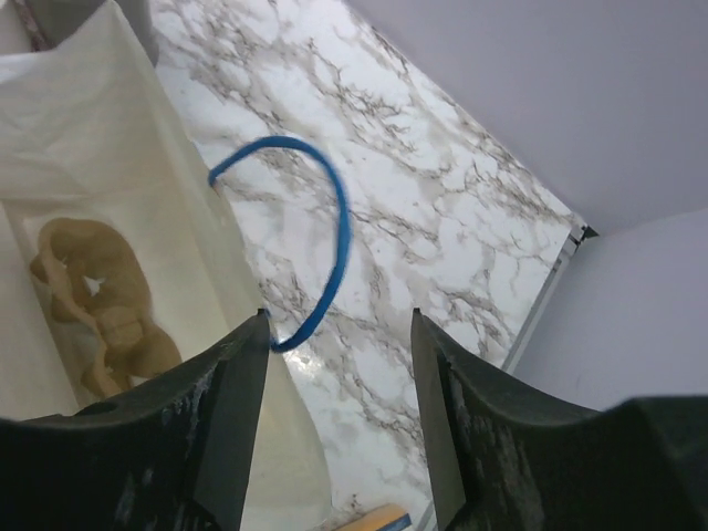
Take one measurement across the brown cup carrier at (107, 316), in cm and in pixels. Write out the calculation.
Real span ≈ 15.8 cm
Edges: (62, 217), (134, 375)
Span in pixels = √((134 - 62)² + (375 - 217)²) = 174 px
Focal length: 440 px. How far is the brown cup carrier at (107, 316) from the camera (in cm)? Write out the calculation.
Distance from the camera = focal length · real span / span in pixels = 440 · 15.8 / 174 = 40.0 cm
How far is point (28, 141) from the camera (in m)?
0.261
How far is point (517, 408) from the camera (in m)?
0.071
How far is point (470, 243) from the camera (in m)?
0.595
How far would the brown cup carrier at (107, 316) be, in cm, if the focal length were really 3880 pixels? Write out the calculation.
Distance from the camera = focal length · real span / span in pixels = 3880 · 15.8 / 174 = 352.3 cm
